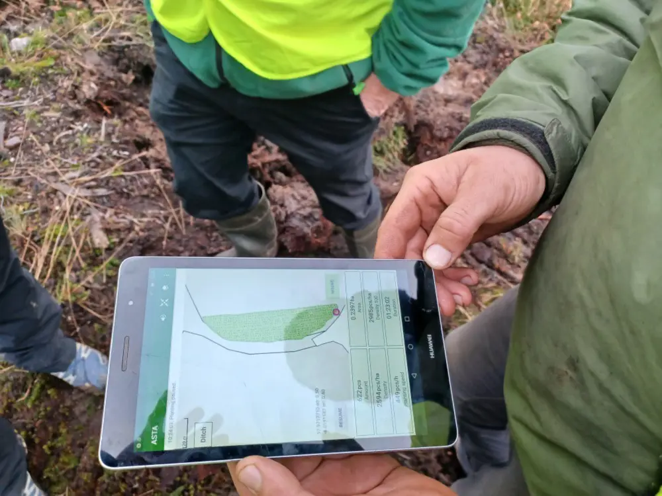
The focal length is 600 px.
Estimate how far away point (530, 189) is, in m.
0.353
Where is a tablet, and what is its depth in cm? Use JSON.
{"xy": [274, 360], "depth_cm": 36.4}
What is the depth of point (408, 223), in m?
0.384
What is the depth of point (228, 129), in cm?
48.9
